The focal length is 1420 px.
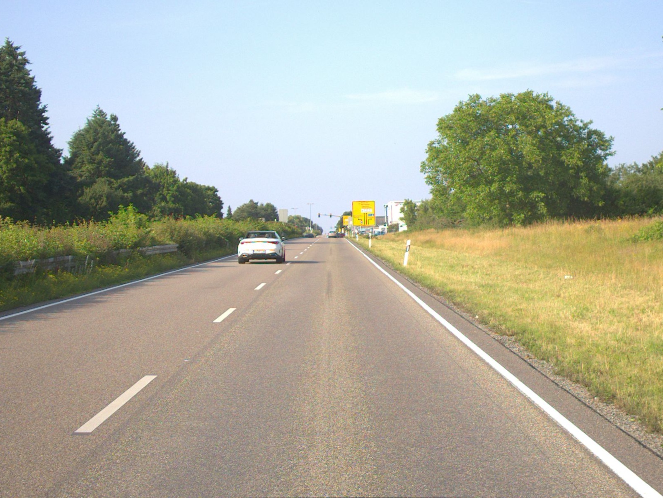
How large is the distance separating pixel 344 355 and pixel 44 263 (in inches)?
649

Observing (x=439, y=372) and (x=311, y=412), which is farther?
(x=439, y=372)

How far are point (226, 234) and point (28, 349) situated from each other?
60249 mm

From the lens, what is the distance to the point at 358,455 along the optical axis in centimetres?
955

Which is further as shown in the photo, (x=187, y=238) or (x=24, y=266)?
(x=187, y=238)

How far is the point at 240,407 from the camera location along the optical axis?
12011 mm

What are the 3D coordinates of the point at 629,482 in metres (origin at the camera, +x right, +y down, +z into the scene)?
(1.78, 1.38, 8.47)

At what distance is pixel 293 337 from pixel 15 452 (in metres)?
10.3

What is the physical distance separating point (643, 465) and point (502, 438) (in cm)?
139

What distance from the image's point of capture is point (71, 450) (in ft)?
31.6

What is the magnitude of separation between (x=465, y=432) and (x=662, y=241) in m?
40.9

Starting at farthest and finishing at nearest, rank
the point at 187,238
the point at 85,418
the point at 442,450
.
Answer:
the point at 187,238 > the point at 85,418 > the point at 442,450

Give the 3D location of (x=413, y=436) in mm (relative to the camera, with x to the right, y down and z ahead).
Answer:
(599, 1362, 10390)

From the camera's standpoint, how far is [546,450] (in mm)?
9812

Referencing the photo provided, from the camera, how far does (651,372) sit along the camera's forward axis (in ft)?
49.8

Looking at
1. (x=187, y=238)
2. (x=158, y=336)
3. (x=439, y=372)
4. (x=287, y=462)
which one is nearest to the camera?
(x=287, y=462)

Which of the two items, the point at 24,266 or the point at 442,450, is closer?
the point at 442,450

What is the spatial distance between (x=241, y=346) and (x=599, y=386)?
18.3ft

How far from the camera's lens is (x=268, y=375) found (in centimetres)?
1456

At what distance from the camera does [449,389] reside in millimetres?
13361

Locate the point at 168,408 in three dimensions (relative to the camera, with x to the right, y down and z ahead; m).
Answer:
(-1.35, 1.32, 11.83)

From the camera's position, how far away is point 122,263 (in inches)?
1667

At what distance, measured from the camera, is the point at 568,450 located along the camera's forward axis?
9764 millimetres
